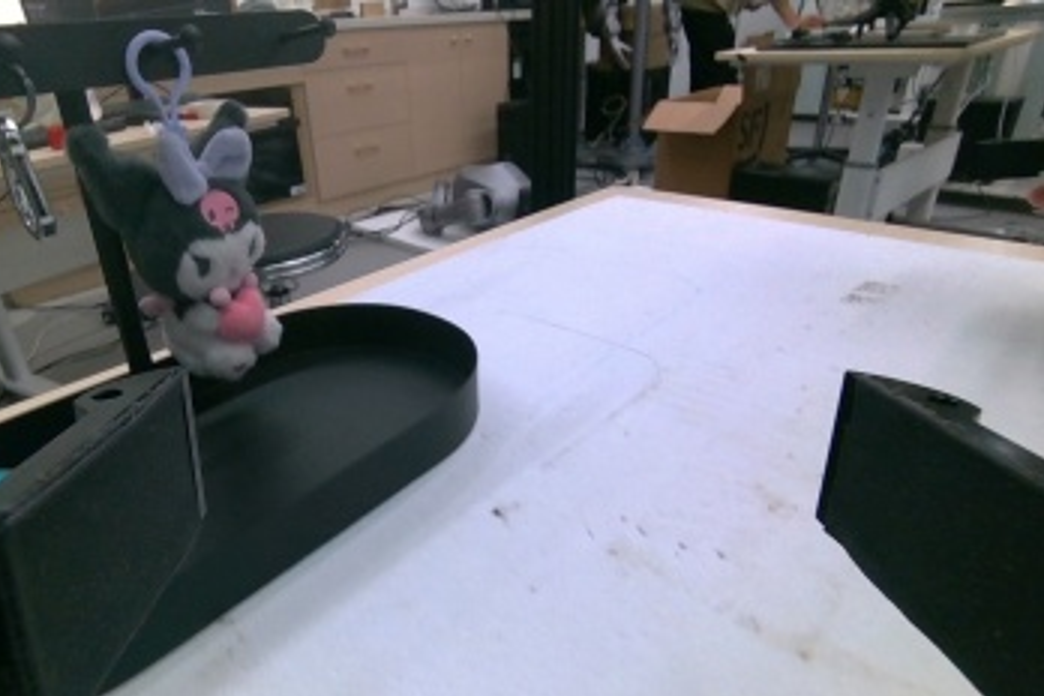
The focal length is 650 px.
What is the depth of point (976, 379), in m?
0.349
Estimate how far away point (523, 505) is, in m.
0.279
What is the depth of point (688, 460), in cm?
30.0
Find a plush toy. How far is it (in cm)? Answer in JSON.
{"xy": [175, 202], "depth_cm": 28.0}
